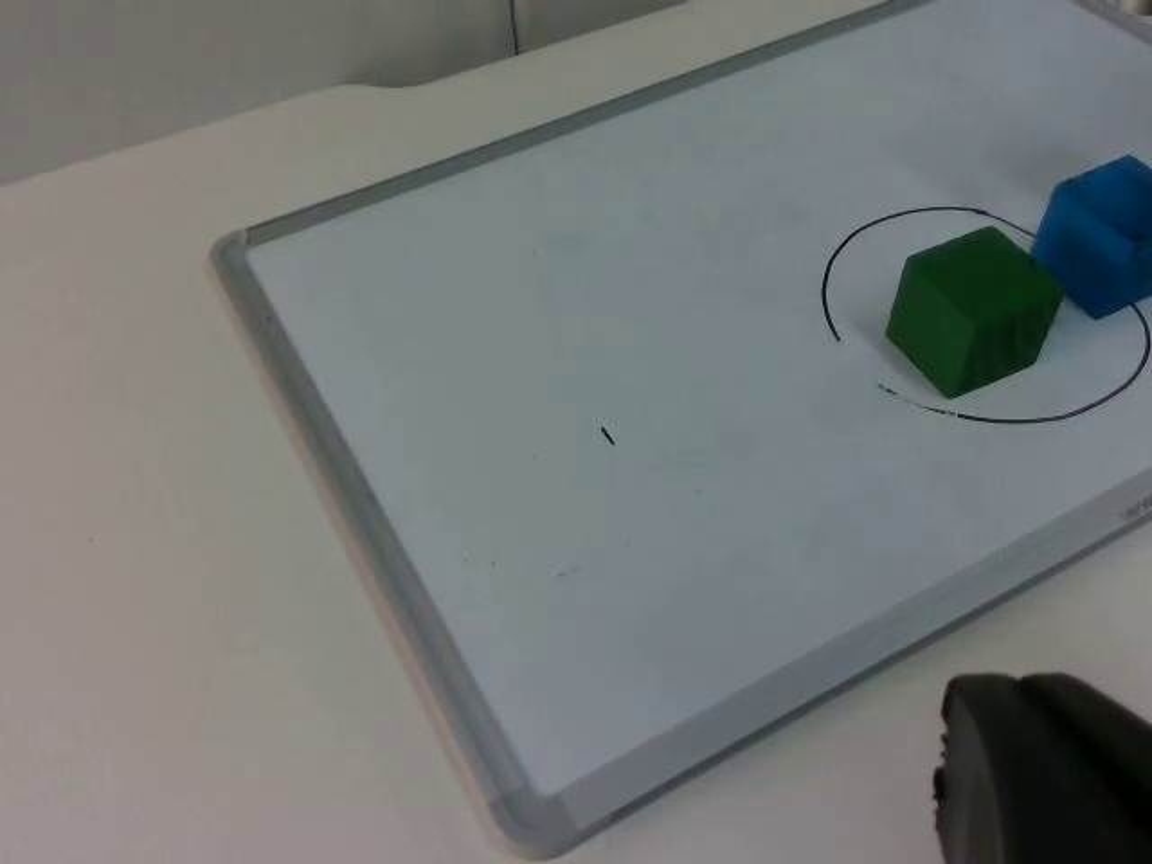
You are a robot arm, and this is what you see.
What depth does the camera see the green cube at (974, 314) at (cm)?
47.6 centimetres
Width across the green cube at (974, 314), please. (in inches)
3.0 inches
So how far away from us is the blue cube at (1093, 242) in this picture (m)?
0.511 metres
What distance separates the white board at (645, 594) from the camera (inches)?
17.8 inches
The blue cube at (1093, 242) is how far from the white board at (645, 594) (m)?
0.266 metres
